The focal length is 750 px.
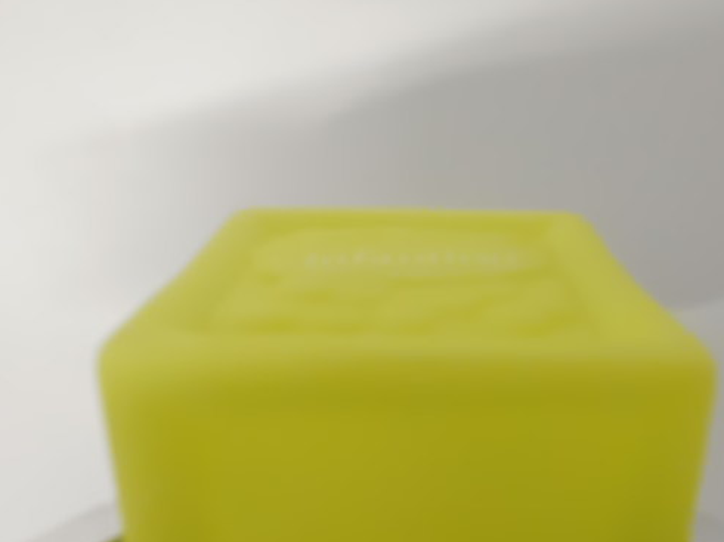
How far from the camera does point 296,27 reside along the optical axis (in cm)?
16.8

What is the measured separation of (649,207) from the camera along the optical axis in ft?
0.57

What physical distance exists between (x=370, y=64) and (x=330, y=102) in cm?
1.3

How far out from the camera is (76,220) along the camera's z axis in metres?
0.19

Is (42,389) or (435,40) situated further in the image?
(42,389)

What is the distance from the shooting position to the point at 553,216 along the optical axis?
0.579 ft

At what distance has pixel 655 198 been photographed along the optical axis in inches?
6.84

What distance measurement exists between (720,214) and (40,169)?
6.34 inches

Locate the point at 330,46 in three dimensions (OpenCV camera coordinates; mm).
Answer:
(-7, -50, 169)

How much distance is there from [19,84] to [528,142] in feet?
0.38

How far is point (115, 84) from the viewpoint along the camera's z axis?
17.5 centimetres

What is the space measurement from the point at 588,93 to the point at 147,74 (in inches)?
3.95

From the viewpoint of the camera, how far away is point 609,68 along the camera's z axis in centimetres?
16.6

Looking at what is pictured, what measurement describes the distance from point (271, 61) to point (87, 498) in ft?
0.42

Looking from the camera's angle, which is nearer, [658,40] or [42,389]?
[658,40]

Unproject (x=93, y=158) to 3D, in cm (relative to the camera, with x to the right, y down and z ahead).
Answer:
(-6.3, -2.6, 18.1)

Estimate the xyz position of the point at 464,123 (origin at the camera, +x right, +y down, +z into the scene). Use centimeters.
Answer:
(2.4, -3.4, 17.2)

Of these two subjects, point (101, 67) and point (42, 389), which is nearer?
point (101, 67)

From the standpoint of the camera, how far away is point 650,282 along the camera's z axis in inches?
7.08

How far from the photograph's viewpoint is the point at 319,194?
17.9cm
